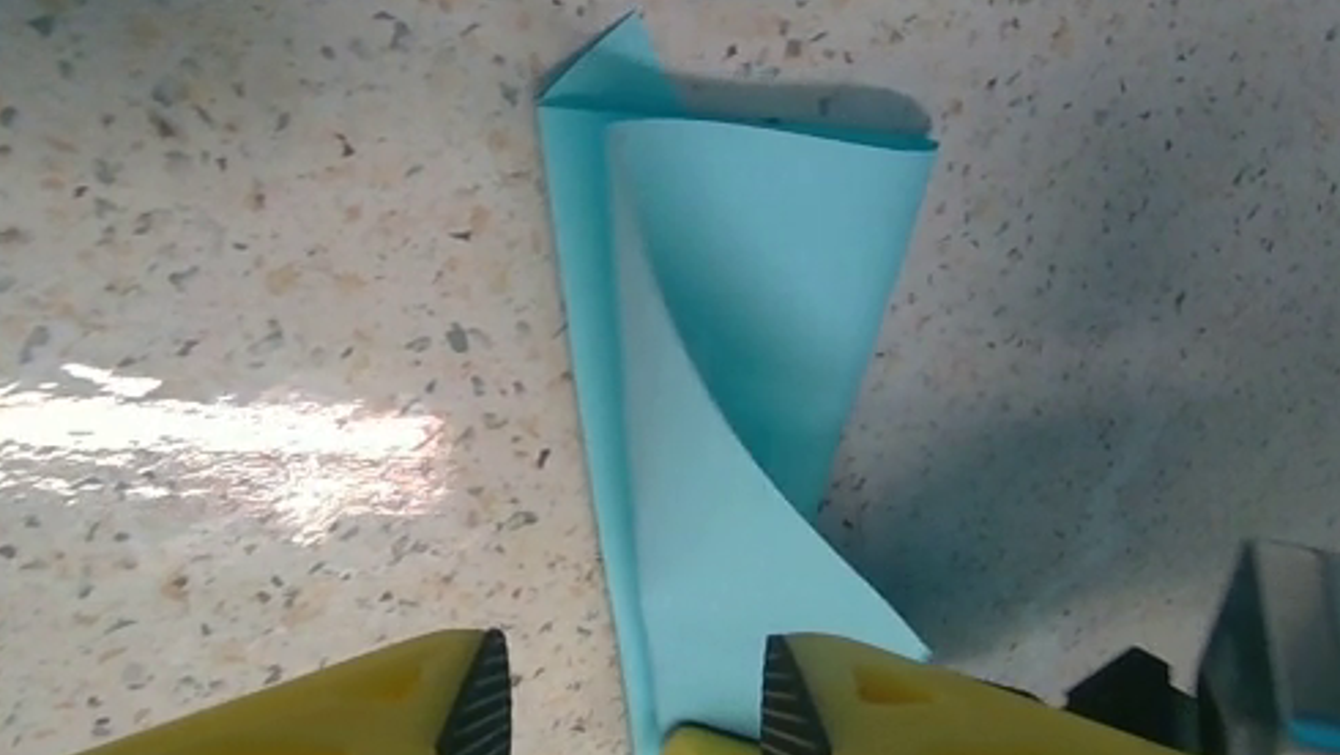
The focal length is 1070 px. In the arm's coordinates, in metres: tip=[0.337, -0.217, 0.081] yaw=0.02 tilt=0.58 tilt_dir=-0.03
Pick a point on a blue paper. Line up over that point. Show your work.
Blue paper: at (734, 253)
Where the gripper would land: (357, 333)
Error right in the picture ~ 0.062 m
Error up in the picture ~ -0.003 m
Picture right, in the arm's axes = (cos(yaw), sin(yaw)) = (cos(0.02), sin(0.02)) = (1.000, 0.020)
Picture up, in the arm's axes = (-sin(yaw), cos(yaw)) = (-0.020, 1.000)
Move = error right * picture right + error up * picture up = 0.062 * (1.000, 0.020) + (-0.003) * (-0.020, 1.000) = (0.062, -0.002) m
New position = tip + move = (0.337, -0.217) + (0.062, -0.002) = (0.399, -0.219) m
Length of the move = sqrt(0.062**2 + (-0.002)**2) = 0.062 m
Lined up already (within 0.02 m)? 0.062 >= 0.02, so no
